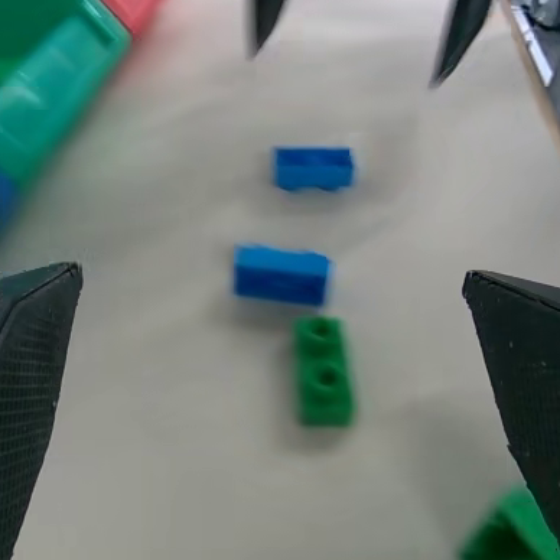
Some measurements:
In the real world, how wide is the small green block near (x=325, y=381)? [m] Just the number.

0.015

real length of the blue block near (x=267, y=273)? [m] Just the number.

0.031

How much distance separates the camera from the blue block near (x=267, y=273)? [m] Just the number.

0.190

